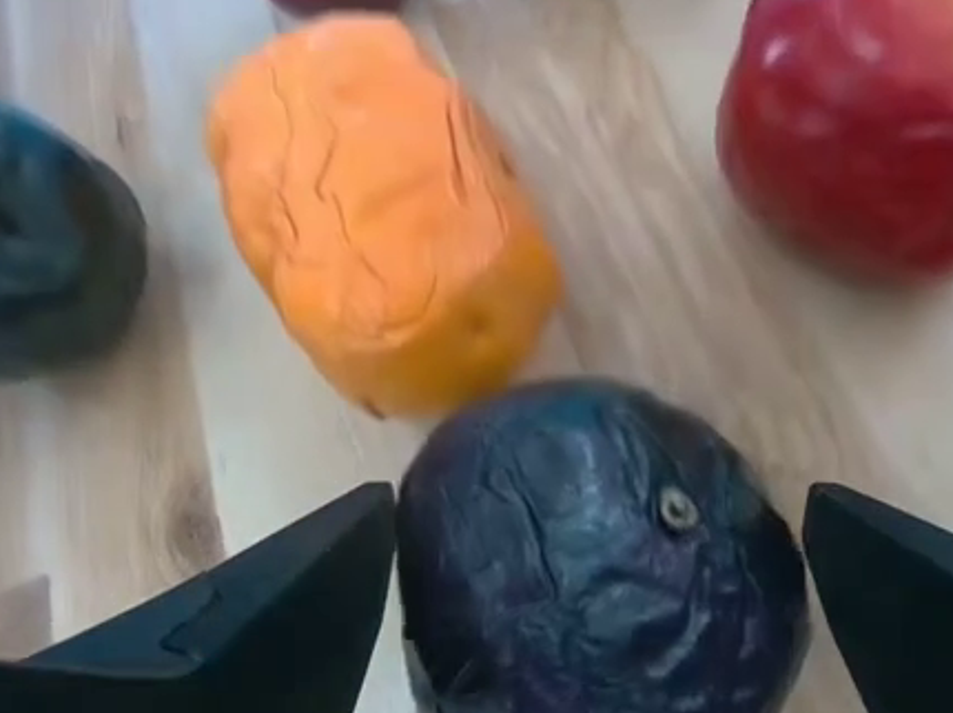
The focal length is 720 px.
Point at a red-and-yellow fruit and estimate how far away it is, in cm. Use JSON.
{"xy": [909, 105], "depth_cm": 10.2}
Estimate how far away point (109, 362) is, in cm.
18.1
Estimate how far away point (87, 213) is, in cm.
15.8
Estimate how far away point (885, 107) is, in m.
0.104
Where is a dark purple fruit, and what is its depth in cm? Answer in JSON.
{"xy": [599, 629], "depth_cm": 8.8}
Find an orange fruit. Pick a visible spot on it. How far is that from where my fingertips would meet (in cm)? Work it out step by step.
Where the fingertips would meet: pixel (614, 516), depth ≈ 11.0 cm
Orange fruit: pixel (377, 207), depth ≈ 12.1 cm
Ahead = object depth − fingertip depth = 12.1 − 11.0 = 1.1 cm
Right of the fingertips ≈ -3.9 cm
Down from the fingertips ≈ -5.0 cm
Distance = √(ahead² + right² + down²) = √(1.1² + (-3.9)² + (-5.0)²) = 6.4 cm
